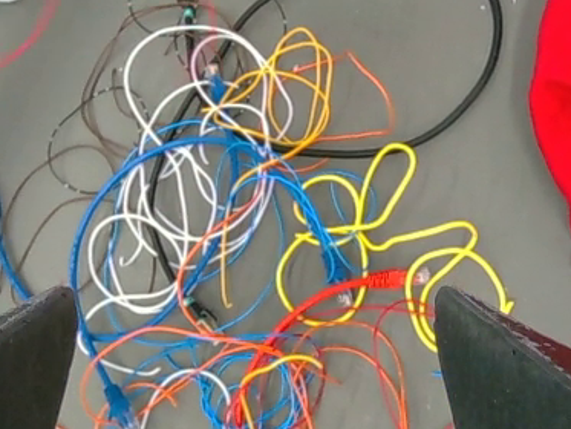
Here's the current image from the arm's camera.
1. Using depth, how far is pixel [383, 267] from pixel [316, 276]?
roughly 5.1 cm
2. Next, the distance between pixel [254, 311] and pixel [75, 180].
roughly 21.0 cm
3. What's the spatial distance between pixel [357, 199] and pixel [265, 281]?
roughly 9.4 cm
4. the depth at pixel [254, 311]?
roughly 45.8 cm
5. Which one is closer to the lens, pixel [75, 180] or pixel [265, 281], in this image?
pixel [265, 281]
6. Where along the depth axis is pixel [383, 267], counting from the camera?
roughly 44.3 cm
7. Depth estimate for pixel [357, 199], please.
roughly 44.6 cm
